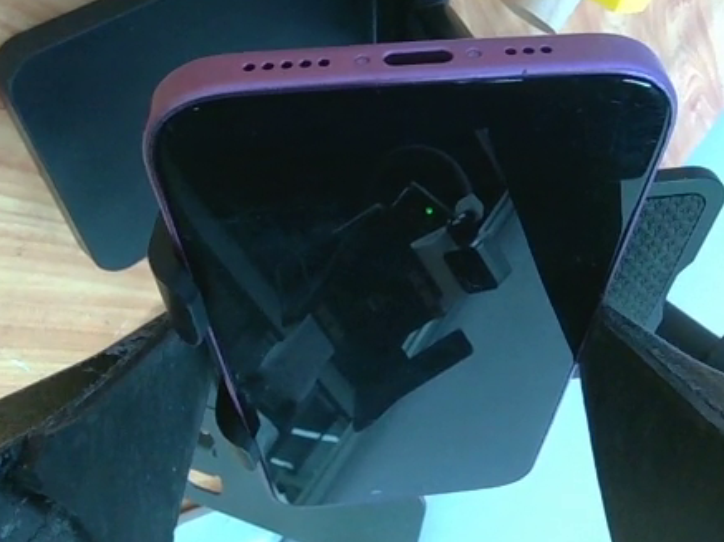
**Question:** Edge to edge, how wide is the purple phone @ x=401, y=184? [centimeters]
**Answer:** roughly 6.8 centimeters

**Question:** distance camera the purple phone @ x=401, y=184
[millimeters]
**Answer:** roughly 101 millimeters

